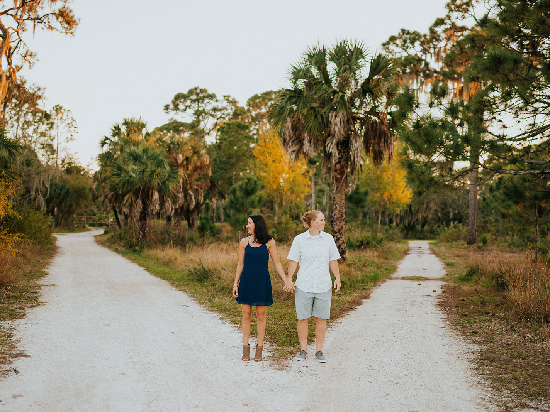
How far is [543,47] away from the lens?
26.9 feet

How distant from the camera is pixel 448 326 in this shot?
7.35 metres

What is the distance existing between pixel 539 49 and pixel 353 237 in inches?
626

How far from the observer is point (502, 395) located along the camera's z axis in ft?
13.8

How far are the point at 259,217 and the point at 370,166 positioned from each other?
3163 centimetres

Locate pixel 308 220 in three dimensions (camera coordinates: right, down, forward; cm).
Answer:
(42, 18, 538)

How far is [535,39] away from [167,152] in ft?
82.3

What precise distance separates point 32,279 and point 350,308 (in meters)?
8.69

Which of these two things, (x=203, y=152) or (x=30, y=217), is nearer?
(x=30, y=217)

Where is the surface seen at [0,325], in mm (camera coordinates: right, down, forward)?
(-4282, 1869, 6782)

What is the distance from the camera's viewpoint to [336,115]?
14041 mm

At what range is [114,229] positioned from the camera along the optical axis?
127 feet

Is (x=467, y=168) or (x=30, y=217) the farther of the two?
(x=30, y=217)

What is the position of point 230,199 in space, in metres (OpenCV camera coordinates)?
(-2.38, -0.34, 22.98)

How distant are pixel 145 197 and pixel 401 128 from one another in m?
17.5

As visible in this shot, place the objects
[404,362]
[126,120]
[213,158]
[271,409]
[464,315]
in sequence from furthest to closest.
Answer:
[213,158] → [126,120] → [464,315] → [404,362] → [271,409]

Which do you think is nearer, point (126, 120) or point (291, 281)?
point (291, 281)

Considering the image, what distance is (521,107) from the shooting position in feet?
28.2

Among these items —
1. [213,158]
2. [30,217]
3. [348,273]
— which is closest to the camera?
[348,273]

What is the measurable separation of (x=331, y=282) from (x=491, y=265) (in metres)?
9.09

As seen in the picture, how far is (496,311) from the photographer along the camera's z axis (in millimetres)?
8170

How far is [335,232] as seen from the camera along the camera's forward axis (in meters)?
14.8

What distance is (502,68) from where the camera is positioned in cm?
784
